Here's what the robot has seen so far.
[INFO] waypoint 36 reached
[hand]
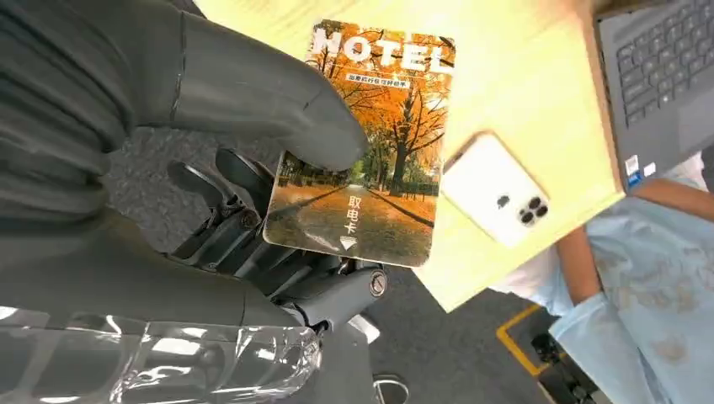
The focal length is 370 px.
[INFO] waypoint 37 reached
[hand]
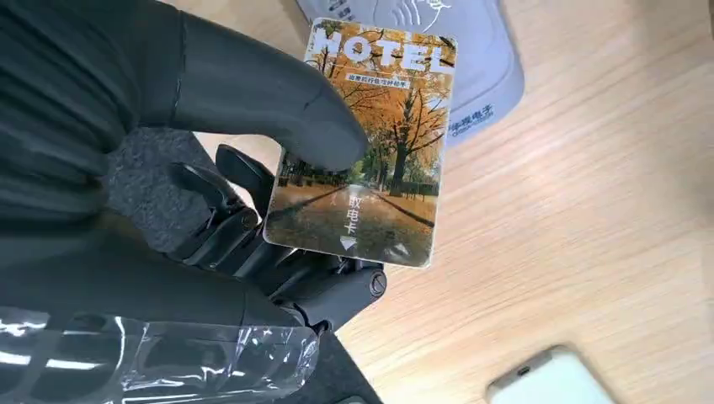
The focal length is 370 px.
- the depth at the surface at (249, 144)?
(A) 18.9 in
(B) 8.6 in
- B
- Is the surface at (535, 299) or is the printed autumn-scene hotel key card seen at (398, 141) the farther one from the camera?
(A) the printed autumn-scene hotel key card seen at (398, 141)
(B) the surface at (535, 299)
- B
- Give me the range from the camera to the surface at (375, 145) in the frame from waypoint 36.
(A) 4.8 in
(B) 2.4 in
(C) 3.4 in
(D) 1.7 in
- A
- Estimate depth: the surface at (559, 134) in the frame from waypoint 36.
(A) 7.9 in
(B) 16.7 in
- B
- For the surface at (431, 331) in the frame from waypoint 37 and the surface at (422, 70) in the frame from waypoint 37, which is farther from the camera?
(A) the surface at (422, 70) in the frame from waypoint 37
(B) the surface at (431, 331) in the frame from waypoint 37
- B
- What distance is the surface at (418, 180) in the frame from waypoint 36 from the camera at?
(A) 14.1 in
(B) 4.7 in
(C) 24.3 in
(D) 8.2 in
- B
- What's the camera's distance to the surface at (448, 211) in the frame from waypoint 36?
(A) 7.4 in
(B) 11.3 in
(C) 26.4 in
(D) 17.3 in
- D
